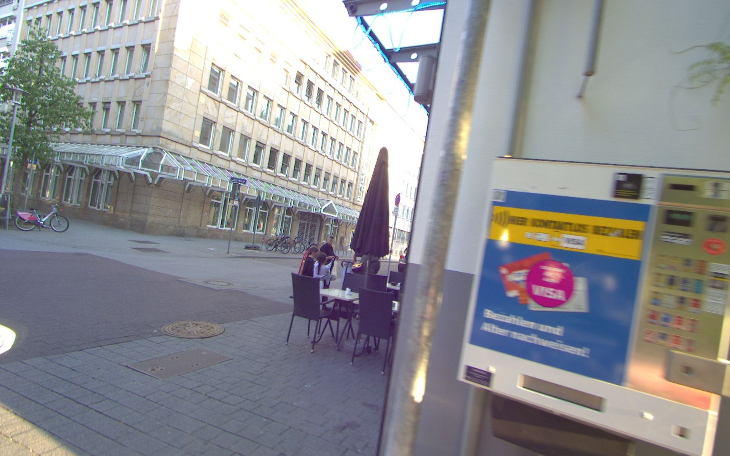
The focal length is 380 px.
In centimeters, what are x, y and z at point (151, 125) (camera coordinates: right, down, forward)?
(-1127, -567, 1960)

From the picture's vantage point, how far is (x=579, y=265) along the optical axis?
1589 mm

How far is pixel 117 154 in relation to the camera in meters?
18.7

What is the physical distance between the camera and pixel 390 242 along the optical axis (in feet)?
17.1

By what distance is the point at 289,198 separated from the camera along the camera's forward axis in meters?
26.7

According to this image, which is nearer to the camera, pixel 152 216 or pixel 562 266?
pixel 562 266

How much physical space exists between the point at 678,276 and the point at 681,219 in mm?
207

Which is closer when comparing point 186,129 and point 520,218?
point 520,218

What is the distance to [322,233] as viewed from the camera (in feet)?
111

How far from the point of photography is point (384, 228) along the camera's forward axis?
5.18m

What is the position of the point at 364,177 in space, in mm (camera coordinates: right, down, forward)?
(-201, -6291, 40282)

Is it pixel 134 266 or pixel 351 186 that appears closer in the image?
pixel 134 266

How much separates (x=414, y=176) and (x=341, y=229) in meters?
20.7

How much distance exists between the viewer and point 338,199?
35.6 meters

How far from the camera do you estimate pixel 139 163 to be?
1790 centimetres

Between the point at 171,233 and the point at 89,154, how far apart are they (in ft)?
17.5

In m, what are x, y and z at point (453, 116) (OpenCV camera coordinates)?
(0.41, -0.55, 1.78)

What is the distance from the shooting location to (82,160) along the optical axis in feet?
64.3

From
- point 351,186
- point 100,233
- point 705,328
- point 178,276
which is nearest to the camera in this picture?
point 705,328

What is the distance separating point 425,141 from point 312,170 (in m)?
29.8

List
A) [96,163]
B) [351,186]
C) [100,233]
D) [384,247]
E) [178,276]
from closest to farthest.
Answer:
[384,247], [178,276], [100,233], [96,163], [351,186]

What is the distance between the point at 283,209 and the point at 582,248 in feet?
92.5

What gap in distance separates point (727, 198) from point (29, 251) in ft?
43.9
